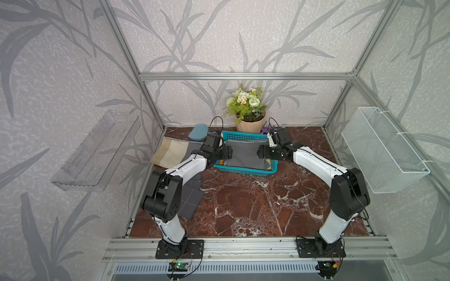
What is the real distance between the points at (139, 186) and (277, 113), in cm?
98.4
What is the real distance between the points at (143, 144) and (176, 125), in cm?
28.0
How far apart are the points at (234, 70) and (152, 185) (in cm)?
73.9
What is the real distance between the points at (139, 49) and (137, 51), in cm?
1.4
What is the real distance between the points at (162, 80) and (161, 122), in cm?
33.3
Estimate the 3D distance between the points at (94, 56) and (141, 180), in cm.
66.1
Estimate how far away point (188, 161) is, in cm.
60.1
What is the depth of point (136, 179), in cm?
98.2
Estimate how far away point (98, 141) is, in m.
0.714
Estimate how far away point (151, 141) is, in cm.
115.2
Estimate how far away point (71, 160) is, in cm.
59.1
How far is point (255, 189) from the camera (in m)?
0.933
